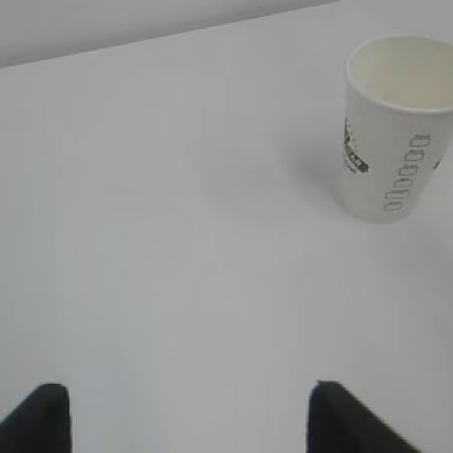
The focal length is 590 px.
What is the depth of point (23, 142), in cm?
54.9
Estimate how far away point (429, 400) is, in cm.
37.4
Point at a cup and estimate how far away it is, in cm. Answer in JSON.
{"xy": [405, 127], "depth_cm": 37.8}
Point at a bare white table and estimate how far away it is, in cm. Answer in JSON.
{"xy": [95, 242], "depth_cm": 47.0}
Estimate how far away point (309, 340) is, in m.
0.406
